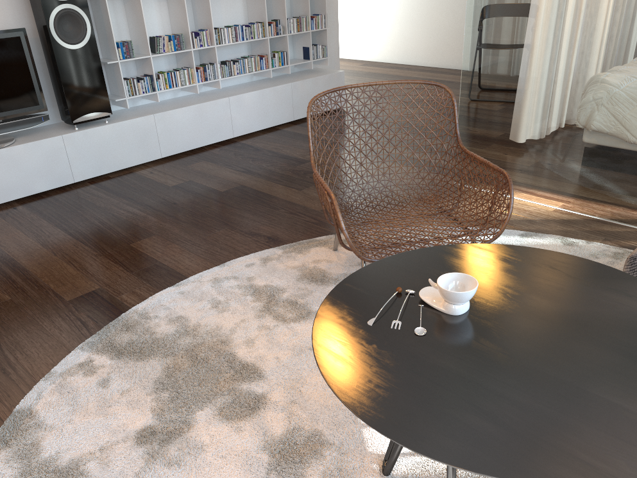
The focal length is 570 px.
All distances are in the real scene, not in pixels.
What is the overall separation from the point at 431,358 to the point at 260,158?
3.06m

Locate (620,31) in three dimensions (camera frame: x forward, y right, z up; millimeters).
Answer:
(2528, 1307, 897)

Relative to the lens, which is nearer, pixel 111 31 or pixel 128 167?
pixel 111 31

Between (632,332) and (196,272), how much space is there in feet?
5.94

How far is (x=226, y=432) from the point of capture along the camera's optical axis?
5.26 ft

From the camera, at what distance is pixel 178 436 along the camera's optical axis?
160 centimetres

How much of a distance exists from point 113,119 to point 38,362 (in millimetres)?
2303

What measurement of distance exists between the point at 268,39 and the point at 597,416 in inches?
166

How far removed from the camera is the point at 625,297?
1310 millimetres

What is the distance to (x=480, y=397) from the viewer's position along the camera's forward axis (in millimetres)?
1025

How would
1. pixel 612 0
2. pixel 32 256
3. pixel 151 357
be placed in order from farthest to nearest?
pixel 32 256 → pixel 612 0 → pixel 151 357

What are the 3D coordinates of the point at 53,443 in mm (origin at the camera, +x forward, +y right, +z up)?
(1598, -764, -589)

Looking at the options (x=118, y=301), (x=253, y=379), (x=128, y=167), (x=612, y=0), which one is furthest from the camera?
(x=128, y=167)

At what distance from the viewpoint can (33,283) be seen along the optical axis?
2512 mm

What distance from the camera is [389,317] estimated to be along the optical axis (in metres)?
1.28

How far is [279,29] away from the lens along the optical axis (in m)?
4.70

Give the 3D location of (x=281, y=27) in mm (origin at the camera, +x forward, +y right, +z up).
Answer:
(4722, -301, 1699)

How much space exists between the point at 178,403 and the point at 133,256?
3.77 feet

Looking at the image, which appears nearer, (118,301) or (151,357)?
(151,357)

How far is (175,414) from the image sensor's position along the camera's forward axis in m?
1.69

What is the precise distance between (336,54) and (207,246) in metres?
3.35

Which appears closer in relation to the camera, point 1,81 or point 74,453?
point 74,453

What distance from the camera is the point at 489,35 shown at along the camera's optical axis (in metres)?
2.96
